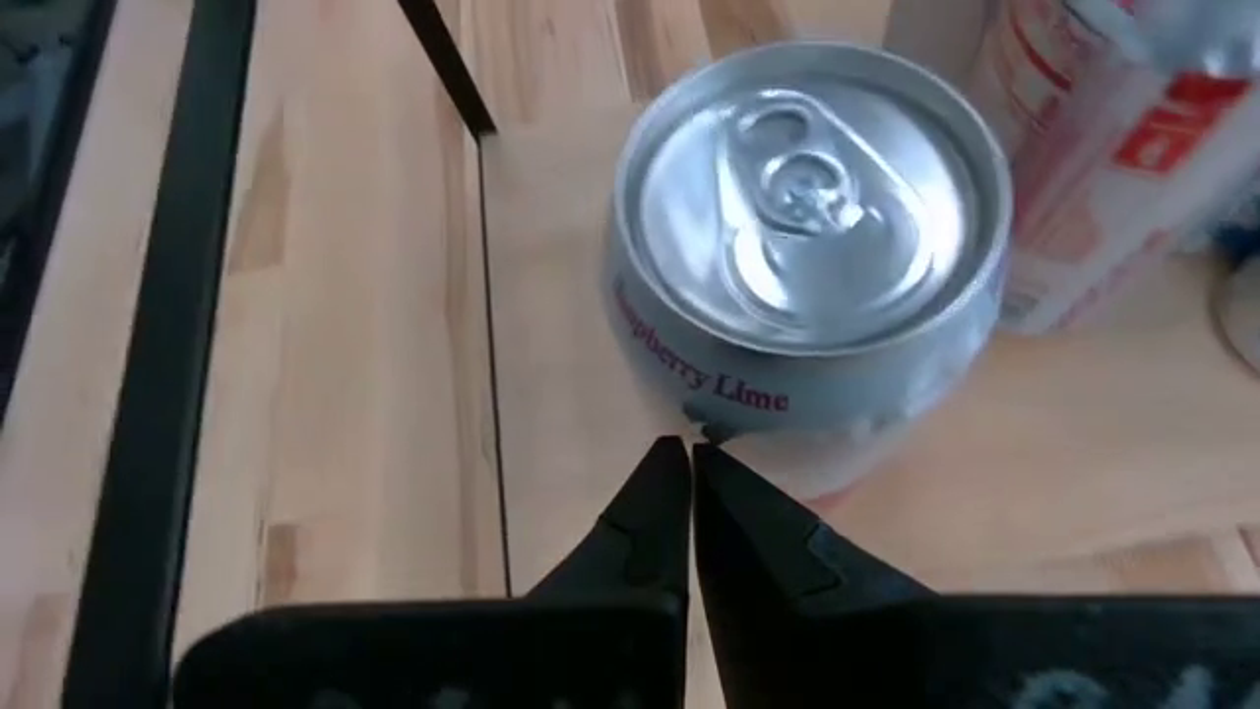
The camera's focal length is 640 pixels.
Q: Which one is more in the foreground, the Spindrift can at column 812, row 219 or the red-and-silver can at column 1134, row 164?
A: The Spindrift can
Q: 4 cm wide hole, the Spindrift can at column 812, row 219 pass or not
A: No
Q: The red-and-silver can at column 1134, row 164 is how far from the Spindrift can at column 812, row 219?
A: 7.9 cm
